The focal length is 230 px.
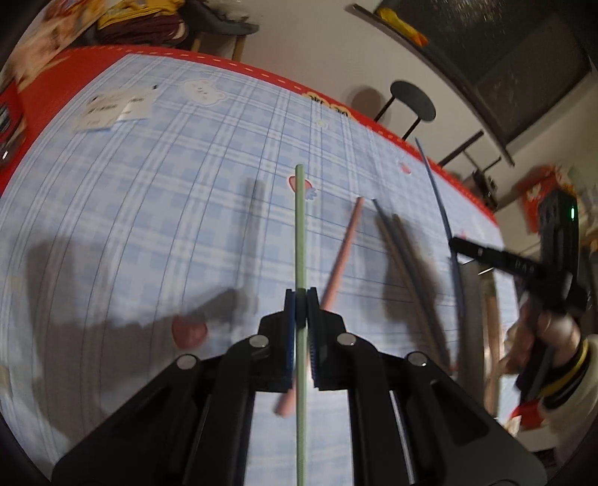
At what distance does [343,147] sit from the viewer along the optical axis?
28.5cm

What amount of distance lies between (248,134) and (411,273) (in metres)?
0.239

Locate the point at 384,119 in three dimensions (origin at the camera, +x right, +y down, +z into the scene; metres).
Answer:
(0.464, -0.662, 1.076)

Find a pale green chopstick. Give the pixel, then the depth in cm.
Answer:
[300, 224], 14.5 cm

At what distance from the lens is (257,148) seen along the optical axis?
8.52 inches

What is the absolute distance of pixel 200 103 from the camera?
209 mm

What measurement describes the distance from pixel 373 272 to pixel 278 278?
10.1 cm

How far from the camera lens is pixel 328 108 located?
12.50 inches

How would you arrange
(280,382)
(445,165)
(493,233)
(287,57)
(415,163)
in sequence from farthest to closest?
(445,165)
(287,57)
(493,233)
(415,163)
(280,382)

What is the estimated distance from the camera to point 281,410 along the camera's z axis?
130 millimetres

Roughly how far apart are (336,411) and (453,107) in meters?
1.426

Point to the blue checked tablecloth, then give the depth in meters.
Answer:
(168,206), 0.154 meters

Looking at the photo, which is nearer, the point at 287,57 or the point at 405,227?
the point at 405,227

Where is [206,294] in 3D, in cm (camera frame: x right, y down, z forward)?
(-6.3, 3.7, 14.4)

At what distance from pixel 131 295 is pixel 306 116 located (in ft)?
0.942

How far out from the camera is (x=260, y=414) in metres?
0.123

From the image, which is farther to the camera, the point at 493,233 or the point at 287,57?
the point at 287,57

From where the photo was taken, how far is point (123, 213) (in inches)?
5.30

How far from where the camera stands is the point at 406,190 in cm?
31.5

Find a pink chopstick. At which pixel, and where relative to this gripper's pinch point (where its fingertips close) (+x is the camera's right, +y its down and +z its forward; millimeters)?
(342, 262), offset (39, -15, 74)
